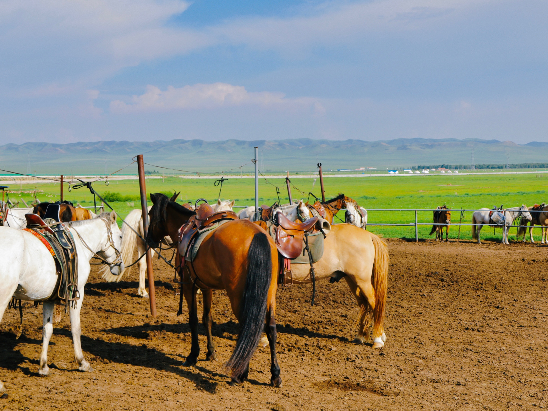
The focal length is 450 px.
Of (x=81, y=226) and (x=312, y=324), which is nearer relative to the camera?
(x=81, y=226)

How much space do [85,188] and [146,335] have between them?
69601mm

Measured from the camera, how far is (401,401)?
461 cm

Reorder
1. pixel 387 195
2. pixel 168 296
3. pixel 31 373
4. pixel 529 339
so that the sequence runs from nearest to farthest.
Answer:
pixel 31 373
pixel 529 339
pixel 168 296
pixel 387 195

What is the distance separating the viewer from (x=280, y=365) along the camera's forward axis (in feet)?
18.3

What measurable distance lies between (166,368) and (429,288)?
652 cm

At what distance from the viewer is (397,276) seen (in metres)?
11.1

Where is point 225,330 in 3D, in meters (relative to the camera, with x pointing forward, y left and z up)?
(6.95, 0.75, -1.94)

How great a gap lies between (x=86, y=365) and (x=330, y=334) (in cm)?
353

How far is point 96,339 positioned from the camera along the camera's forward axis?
6261 mm

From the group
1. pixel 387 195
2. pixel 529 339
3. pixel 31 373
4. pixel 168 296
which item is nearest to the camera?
pixel 31 373

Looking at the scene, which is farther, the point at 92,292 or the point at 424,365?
the point at 92,292

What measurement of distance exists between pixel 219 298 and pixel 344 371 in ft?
13.4

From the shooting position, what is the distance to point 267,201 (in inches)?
1554

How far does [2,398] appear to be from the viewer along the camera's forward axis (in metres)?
4.23

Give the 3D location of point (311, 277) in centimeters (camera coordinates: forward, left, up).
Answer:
(632, -52, -99)

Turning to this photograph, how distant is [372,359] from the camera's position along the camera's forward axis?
584cm

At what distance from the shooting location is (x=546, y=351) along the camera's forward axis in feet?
20.1

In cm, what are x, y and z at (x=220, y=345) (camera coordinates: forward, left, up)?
(621, 75, -193)

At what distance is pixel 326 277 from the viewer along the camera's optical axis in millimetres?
6494

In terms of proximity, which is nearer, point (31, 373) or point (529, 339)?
point (31, 373)

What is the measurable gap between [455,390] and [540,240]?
16095mm

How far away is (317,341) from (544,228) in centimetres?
1479
